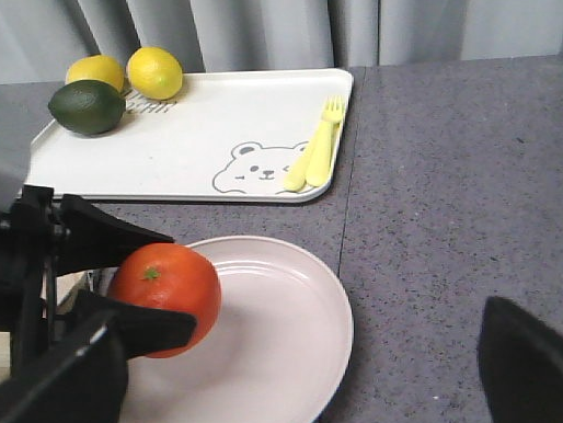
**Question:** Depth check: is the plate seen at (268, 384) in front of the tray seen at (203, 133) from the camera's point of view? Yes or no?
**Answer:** yes

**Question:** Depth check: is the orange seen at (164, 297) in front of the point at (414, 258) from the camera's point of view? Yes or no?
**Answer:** yes

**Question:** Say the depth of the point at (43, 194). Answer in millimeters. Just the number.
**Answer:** 310

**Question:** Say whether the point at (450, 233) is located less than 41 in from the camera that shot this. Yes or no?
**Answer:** yes

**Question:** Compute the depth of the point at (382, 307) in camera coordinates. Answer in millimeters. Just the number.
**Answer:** 410

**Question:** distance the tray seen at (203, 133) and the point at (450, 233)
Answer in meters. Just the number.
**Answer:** 0.32

